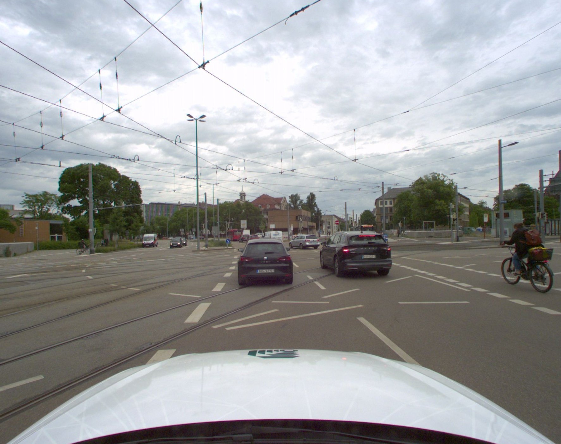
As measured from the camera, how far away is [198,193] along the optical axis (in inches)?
1307

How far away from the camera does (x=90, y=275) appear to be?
40.7 feet

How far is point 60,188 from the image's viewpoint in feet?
228

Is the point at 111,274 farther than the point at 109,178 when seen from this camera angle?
No

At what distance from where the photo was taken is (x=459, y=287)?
826cm

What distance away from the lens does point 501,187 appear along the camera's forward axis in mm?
27239

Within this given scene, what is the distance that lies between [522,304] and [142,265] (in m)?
16.5

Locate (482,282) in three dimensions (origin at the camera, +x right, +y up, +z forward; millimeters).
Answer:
(5703, -1709, 8890)

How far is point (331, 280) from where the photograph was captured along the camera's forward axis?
992 cm

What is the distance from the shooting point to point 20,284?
34.1 feet

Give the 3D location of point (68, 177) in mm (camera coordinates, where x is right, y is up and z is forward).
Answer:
(-50600, 10335, 71255)

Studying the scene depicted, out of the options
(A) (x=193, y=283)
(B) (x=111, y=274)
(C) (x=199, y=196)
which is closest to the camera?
(A) (x=193, y=283)

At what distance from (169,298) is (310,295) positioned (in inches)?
139

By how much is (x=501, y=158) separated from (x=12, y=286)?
33.7m

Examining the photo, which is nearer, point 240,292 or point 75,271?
point 240,292

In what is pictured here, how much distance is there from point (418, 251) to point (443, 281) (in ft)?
48.6

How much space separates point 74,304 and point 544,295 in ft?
35.7

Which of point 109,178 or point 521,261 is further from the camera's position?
point 109,178

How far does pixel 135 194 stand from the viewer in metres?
73.1

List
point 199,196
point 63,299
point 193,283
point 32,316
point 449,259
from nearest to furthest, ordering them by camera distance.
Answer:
point 32,316 < point 63,299 < point 193,283 < point 449,259 < point 199,196

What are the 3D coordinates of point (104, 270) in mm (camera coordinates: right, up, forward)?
(-8514, -2325, 14321)

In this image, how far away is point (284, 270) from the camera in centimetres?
887

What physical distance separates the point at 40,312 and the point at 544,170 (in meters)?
39.2
